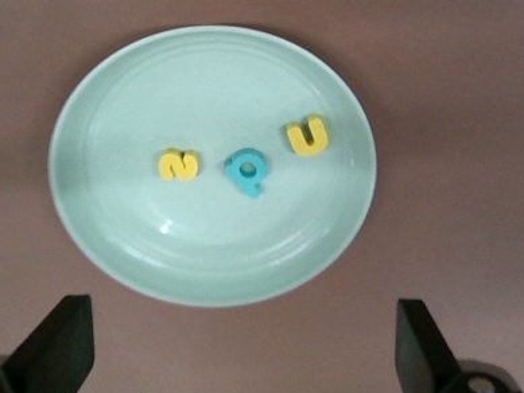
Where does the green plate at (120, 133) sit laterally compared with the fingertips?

left by 88 mm

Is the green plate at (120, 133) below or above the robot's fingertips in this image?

above

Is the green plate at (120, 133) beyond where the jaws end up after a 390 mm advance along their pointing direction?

no

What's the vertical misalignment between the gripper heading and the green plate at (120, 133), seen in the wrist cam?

up by 33 mm

